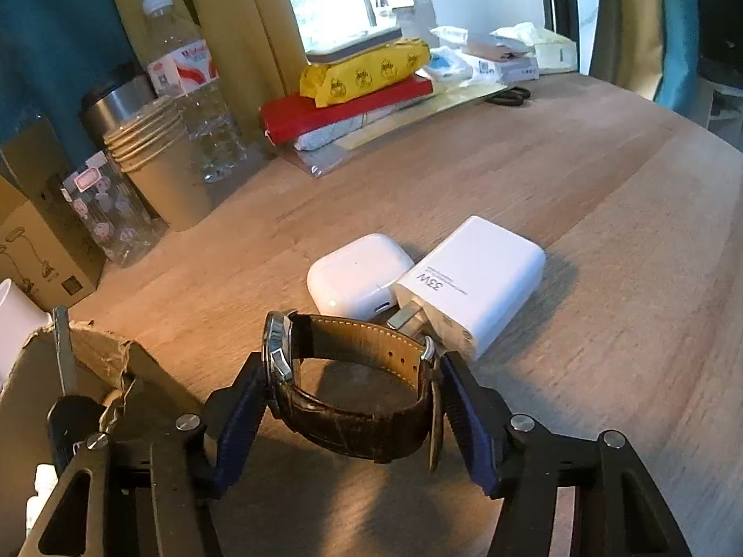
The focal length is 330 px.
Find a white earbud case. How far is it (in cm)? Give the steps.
Location: (359, 275)
Endpoints: (315, 304), (409, 255)
Apparent span = √((409 - 315)² + (304 - 255)²) = 106 px
True span ≈ 5.2 cm
Distance = focal length · true span / apparent span = 330 · 5.2 / 106 = 16.2 cm
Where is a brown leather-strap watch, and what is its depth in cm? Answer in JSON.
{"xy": [359, 427], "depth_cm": 9.0}
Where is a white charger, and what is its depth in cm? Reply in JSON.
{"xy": [473, 283], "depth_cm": 12.4}
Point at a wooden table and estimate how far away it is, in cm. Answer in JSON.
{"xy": [602, 219], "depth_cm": 16.6}
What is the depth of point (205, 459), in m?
0.07
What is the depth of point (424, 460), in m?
0.11
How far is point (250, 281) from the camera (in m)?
0.21
